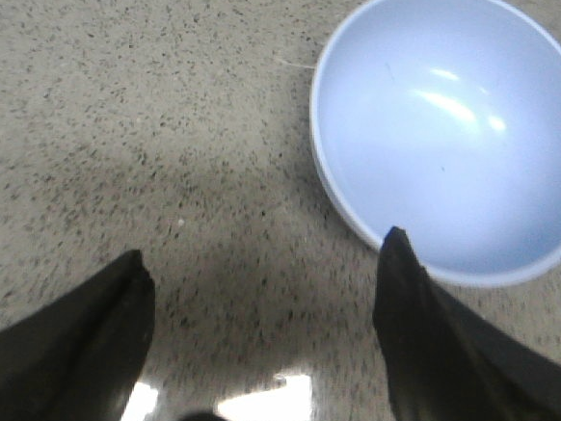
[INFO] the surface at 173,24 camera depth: 0.251 m
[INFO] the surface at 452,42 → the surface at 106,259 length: 0.201 m
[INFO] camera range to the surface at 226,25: 0.257 m
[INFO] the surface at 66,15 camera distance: 0.242 m
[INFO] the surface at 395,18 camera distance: 0.223 m
